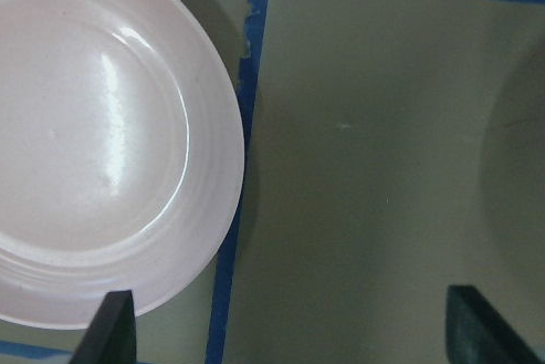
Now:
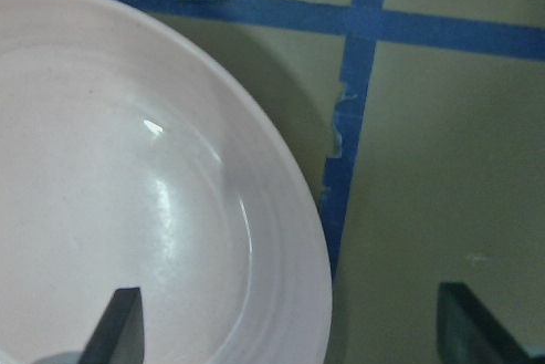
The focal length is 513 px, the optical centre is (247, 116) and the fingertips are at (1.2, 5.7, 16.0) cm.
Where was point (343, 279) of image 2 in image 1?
[254, 146]
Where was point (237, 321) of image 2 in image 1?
[178, 184]
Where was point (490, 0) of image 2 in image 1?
out of view
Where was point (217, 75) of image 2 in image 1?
out of view
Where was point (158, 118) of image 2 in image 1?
[117, 32]
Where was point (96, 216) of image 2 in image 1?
[70, 111]
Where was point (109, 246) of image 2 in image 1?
[81, 134]
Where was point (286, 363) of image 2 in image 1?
[215, 208]
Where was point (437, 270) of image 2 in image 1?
[318, 136]
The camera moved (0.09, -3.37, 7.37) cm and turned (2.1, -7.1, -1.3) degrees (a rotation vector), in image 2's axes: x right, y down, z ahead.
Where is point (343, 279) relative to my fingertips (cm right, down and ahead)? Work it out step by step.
Same point in image 1: (254, 146)
Lens distortion: small
Corrected for the turn = (254, 146) rotated by (-2.1, 7.1, 1.3) degrees = (317, 166)
Parallax in y = 166 - 279 = -113 px
Pixels from centre = 166 - 116 = 50 px
Depth = (focal length × move down - pixels from centre × move ahead) / parallax = (513 × (-3.37) - 50 × 7.37) / (-113) = (-1728.81 - 368.5) / (-113) = -2097.31 / (-113) = 18.6 cm
Right of the camera = (x - centre x) × depth / focal length = (343 - 247) × 18.6 / 513 = 3.5 cm
Down from the camera = (y - centre y) × depth / focal length = (279 - 116) × 18.6 / 513 = 5.9 cm
From the fingertips = (right, down, depth) - fingertips = (3.5, 5.9, 18.6) - (1.2, 5.7, 16.0) = (2.3, 0.2, 2.6) cm
Would closing now pinch that exact spot? no
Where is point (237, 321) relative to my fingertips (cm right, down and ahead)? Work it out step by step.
Same point in image 1: (178, 184)
Lens distortion: small
Corrected for the turn = (178, 184) rotated by (-2.1, 7.1, 1.3) degrees = (240, 202)
Parallax in y = 202 - 321 = -119 px
Pixels from centre = 202 - 116 = 86 px
Depth = (focal length × move down - pixels from centre × move ahead) / parallax = (513 × (-3.37) - 86 × 7.37) / (-119) = (-1728.81 - 633.82) / (-119) = -2362.63 / (-119) = 19.9 cm
Right of the camera = (x - centre x) × depth / focal length = (237 - 247) × 19.9 / 513 = -0.4 cm
Down from the camera = (y - centre y) × depth / focal length = (321 - 116) × 19.9 / 513 = 8.0 cm
From the fingertips = (right, down, depth) - fingertips = (-0.4, 8.0, 19.9) - (1.2, 5.7, 16.0) = (-1.6, 2.3, 3.9) cm
Would closing now pinch that exact spot? no
